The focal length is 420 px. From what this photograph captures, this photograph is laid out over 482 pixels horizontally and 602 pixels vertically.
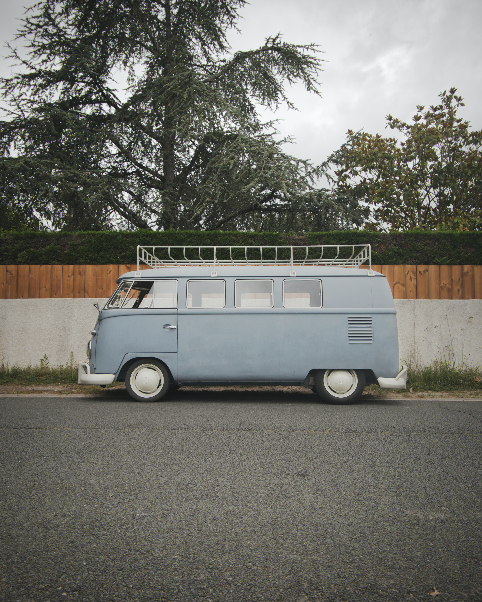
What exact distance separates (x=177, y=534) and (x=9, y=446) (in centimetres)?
260

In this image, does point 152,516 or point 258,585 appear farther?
point 152,516

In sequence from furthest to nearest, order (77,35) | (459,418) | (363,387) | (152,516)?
(77,35)
(363,387)
(459,418)
(152,516)

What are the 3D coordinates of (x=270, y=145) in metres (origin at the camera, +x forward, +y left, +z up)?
(11.92, -0.82, 4.37)

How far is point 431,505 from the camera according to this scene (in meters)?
2.90

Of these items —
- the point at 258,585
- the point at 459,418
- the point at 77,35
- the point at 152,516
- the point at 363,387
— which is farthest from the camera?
the point at 77,35

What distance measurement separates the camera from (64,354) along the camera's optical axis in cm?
920

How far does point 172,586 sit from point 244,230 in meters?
11.9

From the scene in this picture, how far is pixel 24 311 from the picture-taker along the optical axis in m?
9.27

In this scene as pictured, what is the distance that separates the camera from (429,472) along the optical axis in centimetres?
353

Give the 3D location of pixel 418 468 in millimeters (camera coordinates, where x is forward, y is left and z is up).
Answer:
(3617, -1514, -1431)

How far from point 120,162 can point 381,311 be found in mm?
11261

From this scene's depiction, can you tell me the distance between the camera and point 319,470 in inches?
140

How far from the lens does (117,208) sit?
12961 mm

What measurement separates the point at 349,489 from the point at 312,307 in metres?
3.99

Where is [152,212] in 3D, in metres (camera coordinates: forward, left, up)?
(13.57, 2.85, 2.82)

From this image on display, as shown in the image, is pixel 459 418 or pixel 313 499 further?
pixel 459 418

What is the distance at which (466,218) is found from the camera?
42.3ft

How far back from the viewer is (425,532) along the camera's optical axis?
8.31ft

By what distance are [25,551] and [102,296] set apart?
7.58 meters

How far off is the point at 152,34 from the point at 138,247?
10.2 metres

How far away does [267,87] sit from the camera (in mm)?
14094

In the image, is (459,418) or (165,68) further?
(165,68)
